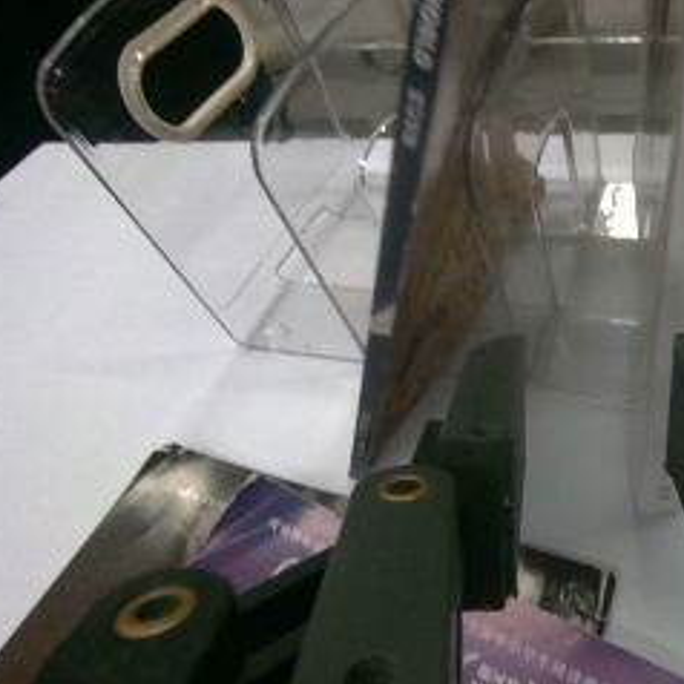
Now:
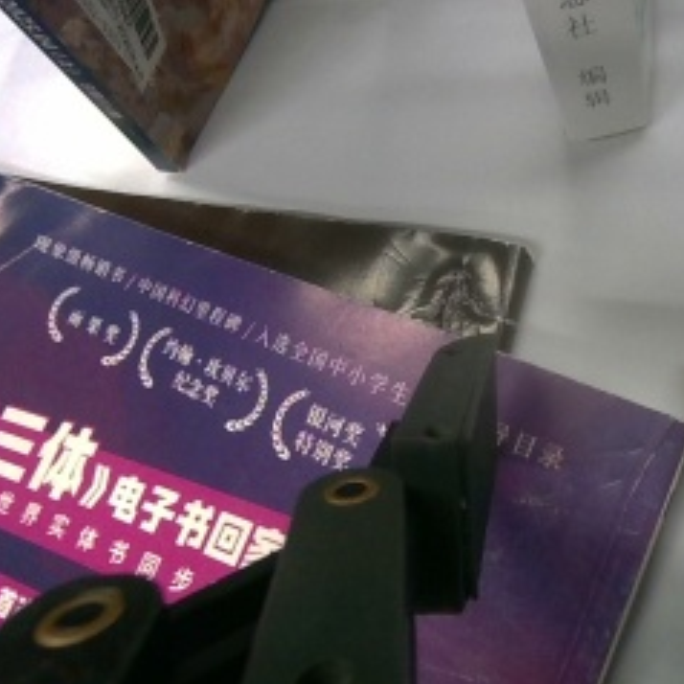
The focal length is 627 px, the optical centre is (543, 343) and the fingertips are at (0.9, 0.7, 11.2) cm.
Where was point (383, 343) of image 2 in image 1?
[533, 627]
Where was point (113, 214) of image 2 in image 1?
[329, 508]
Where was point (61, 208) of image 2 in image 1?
[292, 500]
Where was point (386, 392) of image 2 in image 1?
[534, 660]
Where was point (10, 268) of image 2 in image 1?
[248, 539]
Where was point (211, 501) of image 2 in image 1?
out of view
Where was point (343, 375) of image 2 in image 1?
[504, 646]
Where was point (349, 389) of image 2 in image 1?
[509, 656]
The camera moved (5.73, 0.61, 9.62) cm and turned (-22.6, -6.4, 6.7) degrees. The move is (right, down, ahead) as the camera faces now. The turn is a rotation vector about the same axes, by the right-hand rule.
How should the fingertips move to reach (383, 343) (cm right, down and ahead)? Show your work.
Same point in image 1: (533, 627)
Lens distortion: small
Corrected for the turn = (533, 627) rotated by (22.6, 6.4, -6.7) degrees = (618, 359)
Shift in x = 618 - 383 = 235 px
Pixels from centre = 618 - 543 = 75 px
Depth = (focal length · move right - pixels from centre · move ahead) / shift = (627 · 5.73 - 75 · 9.62) / 235 = (3592.71 - 721.5) / 235 = 2871.21 / 235 = 12.2 cm
Right of the camera = (x - centre x) · depth / focal length = (383 - 543) · 12.2 / 627 = -3.1 cm
Down from the camera = (y - centre y) · depth / focal length = (343 - 343) · 12.2 / 627 = 0.0 cm
From the fingertips = (right, down, depth) - fingertips = (-3.1, 0.0, 12.2) - (0.9, 0.7, 11.2) = (-4.0, -0.7, 1.0) cm
Between the fingers? maybe
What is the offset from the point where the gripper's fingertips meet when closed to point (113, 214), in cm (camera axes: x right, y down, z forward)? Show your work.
Same point in image 1: (329, 508)
Lens distortion: small
Corrected for the turn = (329, 508) rotated by (22.6, 6.4, -6.7) degrees = (416, 274)
Shift in x = 416 - 113 = 303 px
Pixels from centre = 416 - 543 = -127 px
Depth = (focal length · move right - pixels from centre · move ahead) / shift = (627 · 5.73 - (-127) · 9.62) / 303 = (3592.71 - (-1221.74)) / 303 = 4814.45 / 303 = 15.9 cm
Right of the camera = (x - centre x) · depth / focal length = (113 - 543) · 15.9 / 627 = -10.9 cm
Down from the camera = (y - centre y) · depth / focal length = (214 - 343) · 15.9 / 627 = -3.3 cm
From the fingertips = (right, down, depth) - fingertips = (-10.9, -3.3, 15.9) - (0.9, 0.7, 11.2) = (-11.8, -4.0, 4.7) cm
Between the fingers? no
